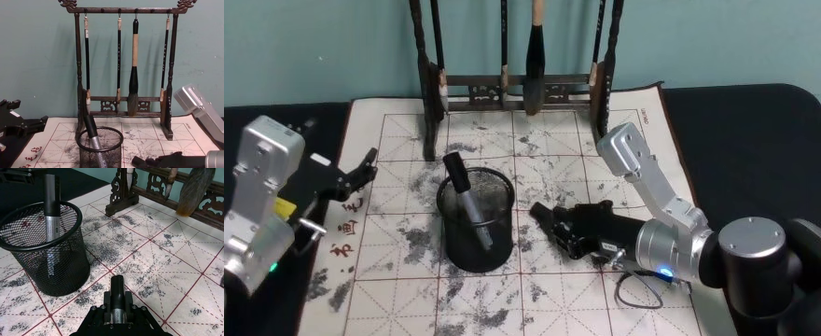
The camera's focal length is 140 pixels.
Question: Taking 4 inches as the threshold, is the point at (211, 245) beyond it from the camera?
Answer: Yes

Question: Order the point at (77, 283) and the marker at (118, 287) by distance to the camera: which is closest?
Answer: The marker at (118, 287)

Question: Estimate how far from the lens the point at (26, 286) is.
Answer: Approx. 7.8 inches

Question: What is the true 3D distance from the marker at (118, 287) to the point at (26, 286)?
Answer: Approx. 5.4 inches

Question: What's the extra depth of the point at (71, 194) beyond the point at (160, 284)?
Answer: Approx. 8.0 inches

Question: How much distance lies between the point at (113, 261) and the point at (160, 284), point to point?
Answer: Approx. 3.2 inches

